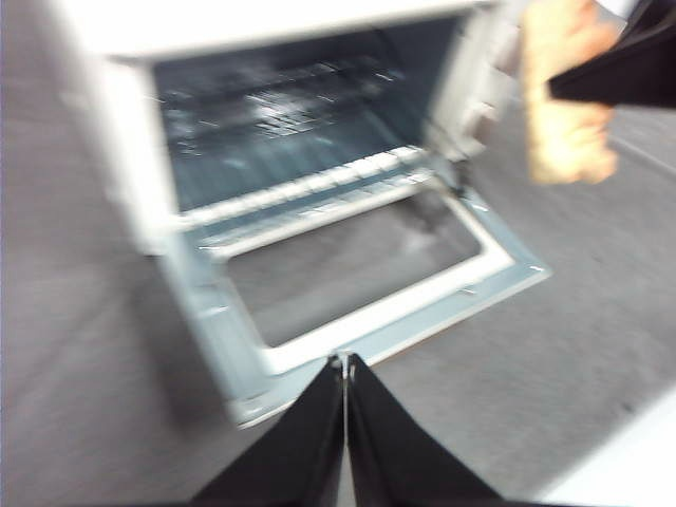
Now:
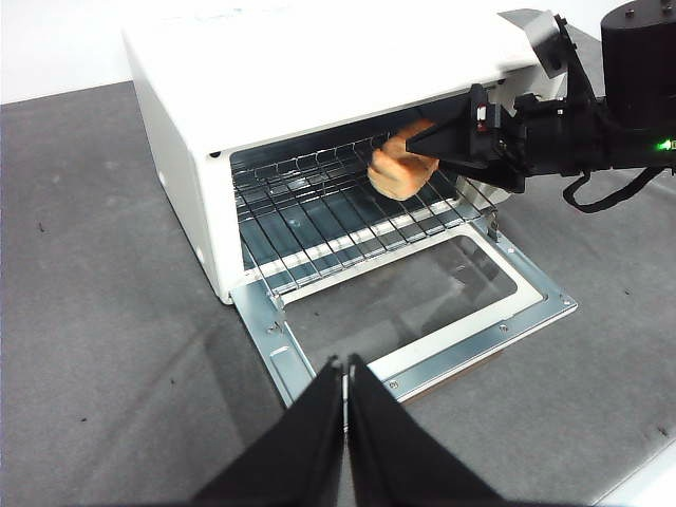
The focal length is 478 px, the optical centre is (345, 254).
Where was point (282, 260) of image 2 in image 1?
[225, 206]
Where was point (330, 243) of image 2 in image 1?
[282, 190]
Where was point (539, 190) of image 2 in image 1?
[513, 144]
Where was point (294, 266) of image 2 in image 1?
[239, 215]
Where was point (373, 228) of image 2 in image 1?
[333, 176]
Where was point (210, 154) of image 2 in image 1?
[120, 59]
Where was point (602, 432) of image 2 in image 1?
[566, 408]
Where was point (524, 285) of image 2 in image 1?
[492, 247]
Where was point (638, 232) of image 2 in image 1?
[612, 196]
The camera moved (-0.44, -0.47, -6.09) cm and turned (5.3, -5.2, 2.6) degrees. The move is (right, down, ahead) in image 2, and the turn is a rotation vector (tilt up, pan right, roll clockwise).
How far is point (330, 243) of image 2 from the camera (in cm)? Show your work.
In image 1: (282, 190)
Lens distortion: small
With the camera's turn undone = (282, 190) rotated by (-5.3, 5.2, -2.6) degrees = (324, 237)
Parallax in x = 324 − 330 = -6 px, too small to triangulate
Depth by eye ≈ 47.8 cm
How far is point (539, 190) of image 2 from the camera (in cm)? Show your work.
In image 1: (513, 144)
Lens distortion: small
With the camera's turn undone = (513, 144) rotated by (-5.3, 5.2, -2.6) degrees = (556, 178)
Parallax in x = 556 − 539 = 17 px
Pixels from centre = 556 − 345 = 211 px
Depth = (focal length × move right − pixels from centre × move ahead) ÷ parallax = (478 × (-0.44) − 211 × (-6.09)) ÷ 17 = (-210.32 − (-1284.99)) ÷ 17 = 1074.67 ÷ 17 = 63.2 cm
